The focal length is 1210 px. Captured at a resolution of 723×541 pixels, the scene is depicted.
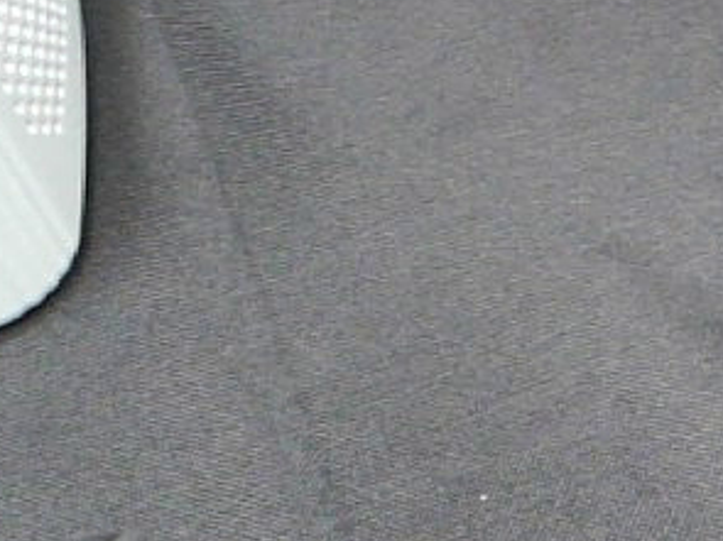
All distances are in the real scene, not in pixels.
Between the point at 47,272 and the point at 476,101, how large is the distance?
0.581 feet

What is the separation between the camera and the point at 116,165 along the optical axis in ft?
1.675

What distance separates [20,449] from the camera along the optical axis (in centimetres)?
43.6

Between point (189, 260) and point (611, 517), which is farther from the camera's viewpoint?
point (189, 260)

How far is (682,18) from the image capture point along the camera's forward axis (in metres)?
0.494

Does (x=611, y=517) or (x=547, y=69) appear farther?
(x=547, y=69)

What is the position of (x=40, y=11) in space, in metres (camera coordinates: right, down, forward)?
(-0.123, -0.100, 0.493)

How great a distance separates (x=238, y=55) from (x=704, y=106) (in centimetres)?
20.2

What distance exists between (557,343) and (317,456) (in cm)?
9.0

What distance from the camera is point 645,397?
0.391 meters

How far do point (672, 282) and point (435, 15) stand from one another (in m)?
0.177

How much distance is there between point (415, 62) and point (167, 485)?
0.207 m

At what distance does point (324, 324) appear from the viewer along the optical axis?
0.439 meters

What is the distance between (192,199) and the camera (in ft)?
1.608

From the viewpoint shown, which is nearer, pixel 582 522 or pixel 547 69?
pixel 582 522

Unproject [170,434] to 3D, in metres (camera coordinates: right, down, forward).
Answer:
(-0.065, 0.056, 0.425)

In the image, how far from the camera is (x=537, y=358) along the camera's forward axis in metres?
0.410

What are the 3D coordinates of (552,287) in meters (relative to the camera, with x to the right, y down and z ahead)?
(0.068, 0.006, 0.427)

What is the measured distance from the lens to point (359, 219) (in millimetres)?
466

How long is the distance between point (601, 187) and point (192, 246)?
15.8cm

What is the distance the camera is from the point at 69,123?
1.621 ft
